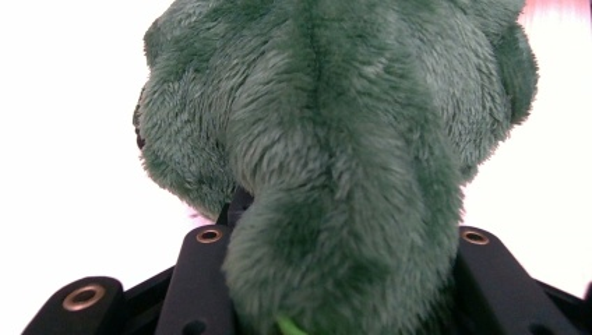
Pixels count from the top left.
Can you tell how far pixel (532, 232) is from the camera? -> 7.0 in
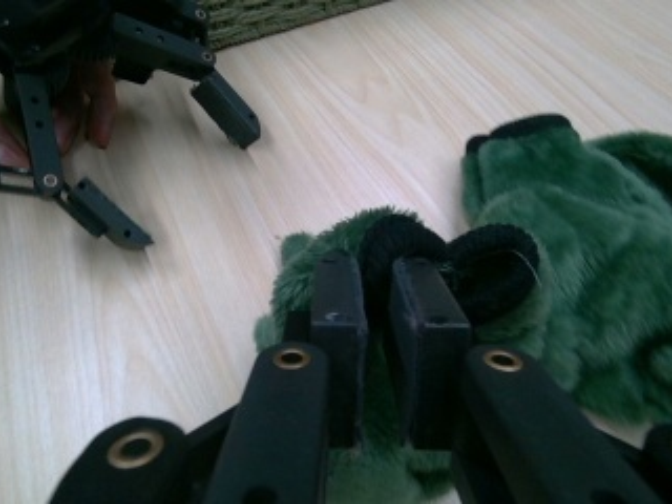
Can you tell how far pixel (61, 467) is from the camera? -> 6.6 in
